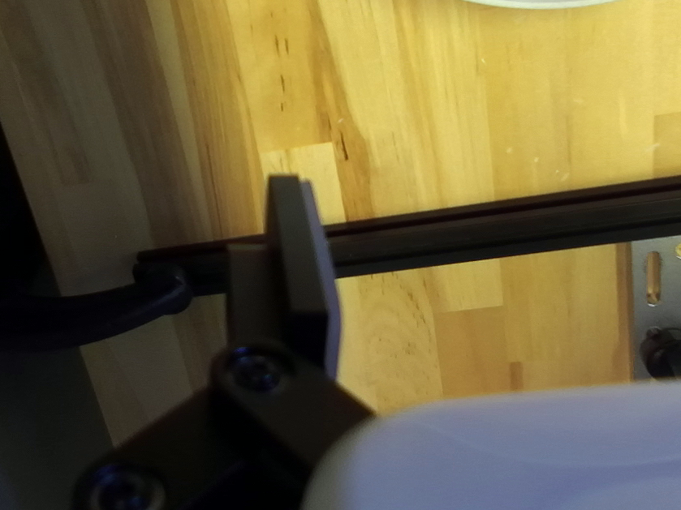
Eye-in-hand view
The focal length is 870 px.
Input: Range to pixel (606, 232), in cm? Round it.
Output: 42cm
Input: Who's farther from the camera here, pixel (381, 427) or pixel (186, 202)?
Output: Pixel (186, 202)
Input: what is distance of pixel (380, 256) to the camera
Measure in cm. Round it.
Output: 43cm
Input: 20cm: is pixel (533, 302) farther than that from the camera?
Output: Yes
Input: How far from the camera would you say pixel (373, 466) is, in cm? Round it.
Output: 8cm
